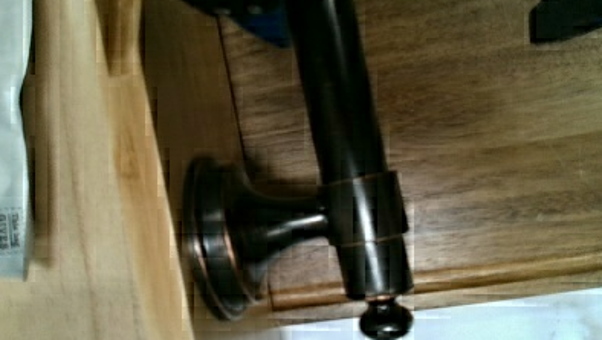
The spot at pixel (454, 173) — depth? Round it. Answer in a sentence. That's 20cm.
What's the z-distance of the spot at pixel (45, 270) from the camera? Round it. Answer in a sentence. The depth is 24cm.
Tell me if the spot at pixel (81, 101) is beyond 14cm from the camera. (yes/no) Yes.
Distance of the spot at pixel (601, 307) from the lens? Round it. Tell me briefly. Roughly 21cm from the viewpoint.
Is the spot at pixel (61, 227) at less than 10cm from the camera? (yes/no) No.
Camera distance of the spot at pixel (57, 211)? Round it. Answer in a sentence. The spot at pixel (57, 211) sits about 23cm away.
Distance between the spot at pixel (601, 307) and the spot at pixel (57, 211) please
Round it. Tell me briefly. 26cm
